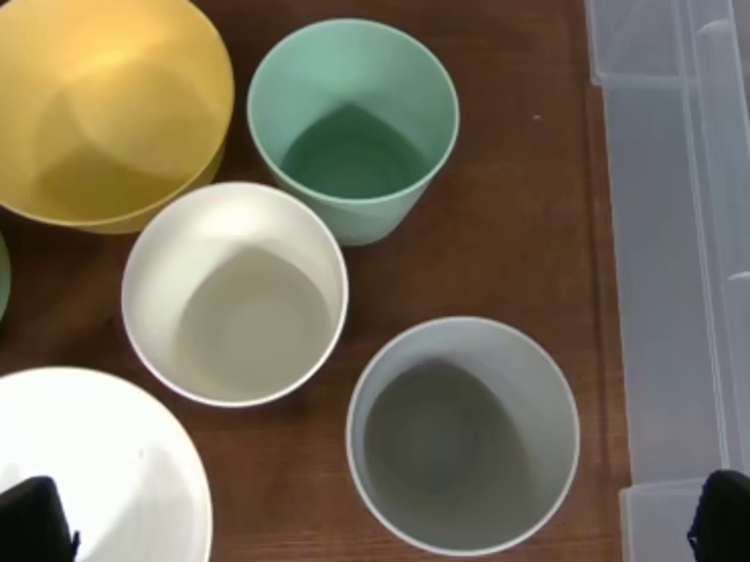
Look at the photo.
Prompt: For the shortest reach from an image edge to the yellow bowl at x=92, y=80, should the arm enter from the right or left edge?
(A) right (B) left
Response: B

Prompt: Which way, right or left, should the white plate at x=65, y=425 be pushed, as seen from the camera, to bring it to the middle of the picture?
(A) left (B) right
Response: B

